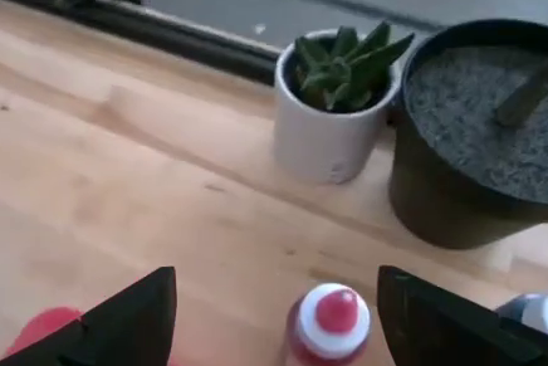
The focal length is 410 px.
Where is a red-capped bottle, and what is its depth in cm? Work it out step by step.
Pixel: (329, 313)
Edges: (297, 301), (348, 362)
Size in the image = √((348 − 297)² + (362 − 301)²) = 80 px
Actual size ≈ 3.1 cm
Depth = focal length × actual size ÷ size in the image = 410 × 3.1 ÷ 80 = 15.9 cm
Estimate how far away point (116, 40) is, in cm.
37.5
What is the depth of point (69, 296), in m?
0.263
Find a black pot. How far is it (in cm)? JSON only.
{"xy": [455, 211], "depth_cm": 21.4}
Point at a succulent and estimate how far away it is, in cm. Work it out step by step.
Pixel: (343, 62)
Edges: (295, 74), (391, 65)
Size in the image = √((391 − 295)² + (74 − 65)²) = 96 px
Actual size ≈ 5.6 cm
Depth = focal length × actual size ÷ size in the image = 410 × 5.6 ÷ 96 = 23.9 cm
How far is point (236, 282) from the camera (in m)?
0.264
